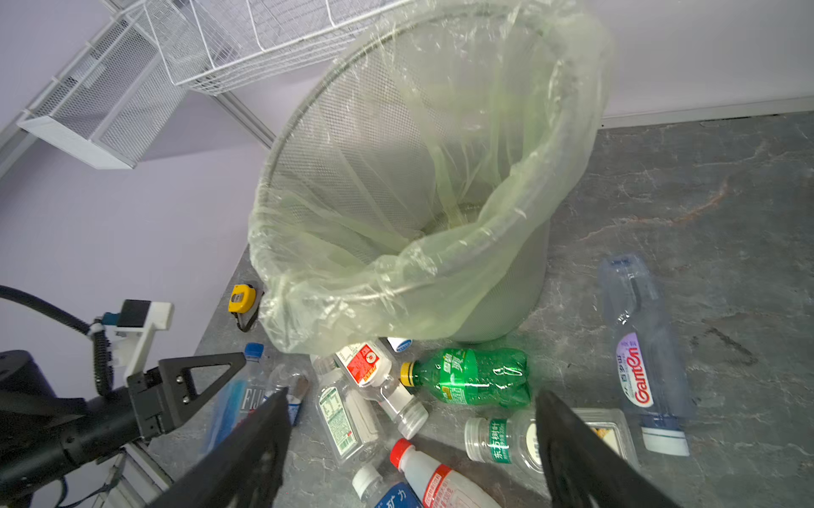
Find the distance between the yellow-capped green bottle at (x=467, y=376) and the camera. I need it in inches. 13.1 in
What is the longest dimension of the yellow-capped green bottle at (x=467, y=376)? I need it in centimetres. 15.8 cm
